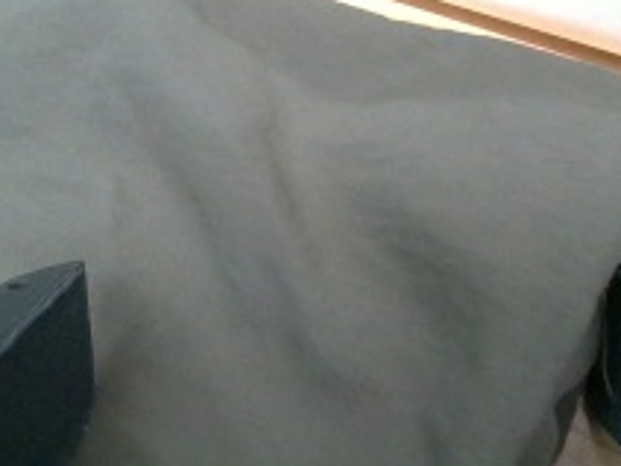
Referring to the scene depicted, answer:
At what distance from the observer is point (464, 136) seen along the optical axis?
4.09 inches

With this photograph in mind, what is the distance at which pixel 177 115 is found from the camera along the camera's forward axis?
0.389 feet

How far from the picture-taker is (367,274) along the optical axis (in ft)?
0.32

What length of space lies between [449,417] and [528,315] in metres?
0.02

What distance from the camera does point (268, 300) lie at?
3.80 inches

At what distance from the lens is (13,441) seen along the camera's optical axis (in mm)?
69

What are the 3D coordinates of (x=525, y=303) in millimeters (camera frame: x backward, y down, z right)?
(-90, 10, 30)

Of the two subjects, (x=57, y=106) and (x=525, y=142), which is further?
(x=57, y=106)

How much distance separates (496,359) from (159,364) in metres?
0.05

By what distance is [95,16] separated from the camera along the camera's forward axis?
0.14 m

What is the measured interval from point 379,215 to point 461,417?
3.3 cm

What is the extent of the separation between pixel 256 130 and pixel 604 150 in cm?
5.6

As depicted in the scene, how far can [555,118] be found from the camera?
0.10 meters

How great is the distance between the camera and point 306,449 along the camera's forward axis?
8.6 cm

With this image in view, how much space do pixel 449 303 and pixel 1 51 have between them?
0.375ft

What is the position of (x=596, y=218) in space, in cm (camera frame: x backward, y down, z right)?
(-9.4, -0.2, 4.1)

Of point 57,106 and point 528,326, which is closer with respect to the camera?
point 528,326

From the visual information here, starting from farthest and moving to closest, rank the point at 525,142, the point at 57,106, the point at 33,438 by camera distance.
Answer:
1. the point at 57,106
2. the point at 525,142
3. the point at 33,438

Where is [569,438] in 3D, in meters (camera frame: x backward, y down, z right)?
(-0.089, 0.029, 0.036)

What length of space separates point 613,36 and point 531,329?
0.08m

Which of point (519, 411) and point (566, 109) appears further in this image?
point (566, 109)

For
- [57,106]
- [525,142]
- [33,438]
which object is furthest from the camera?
[57,106]

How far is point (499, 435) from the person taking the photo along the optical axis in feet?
0.27
